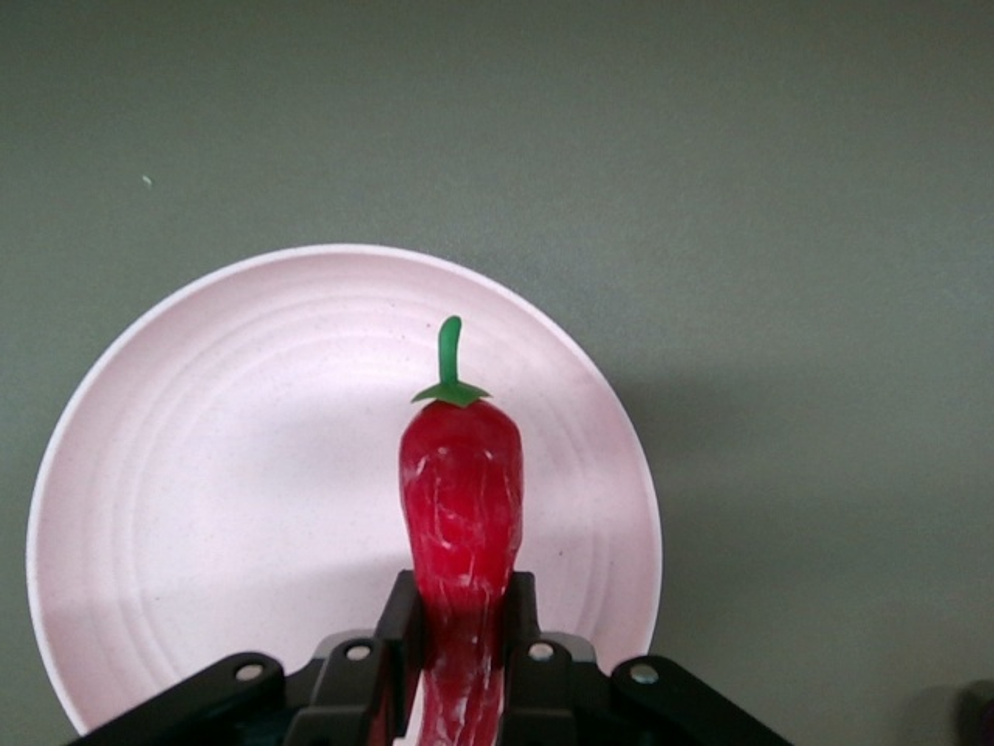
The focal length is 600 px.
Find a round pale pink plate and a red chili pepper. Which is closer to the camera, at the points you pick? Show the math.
Round pale pink plate: at (215, 508), depth ≈ 20.6 cm
Red chili pepper: at (460, 443), depth ≈ 14.7 cm
Depths: 14.7 < 20.6
Answer: red chili pepper
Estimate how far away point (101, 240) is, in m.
0.211
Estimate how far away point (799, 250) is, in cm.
21.3
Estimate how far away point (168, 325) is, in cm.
18.8
